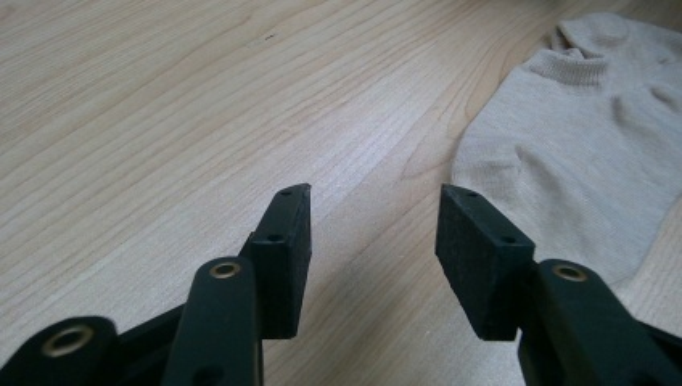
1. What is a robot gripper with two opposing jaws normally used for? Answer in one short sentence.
It is used to grasp and move objects.
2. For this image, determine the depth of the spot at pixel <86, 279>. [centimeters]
12.5 centimeters.
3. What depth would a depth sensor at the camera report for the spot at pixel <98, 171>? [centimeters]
14.6 centimeters.
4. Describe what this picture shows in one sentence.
An open black two-jaw gripper is over a light wood-grain surface, with a pale grey-beige knitted fabric item, which looks like a sock, at the right.
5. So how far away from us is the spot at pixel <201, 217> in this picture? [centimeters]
13.7 centimeters.
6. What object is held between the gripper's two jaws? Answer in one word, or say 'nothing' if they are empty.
Nothing
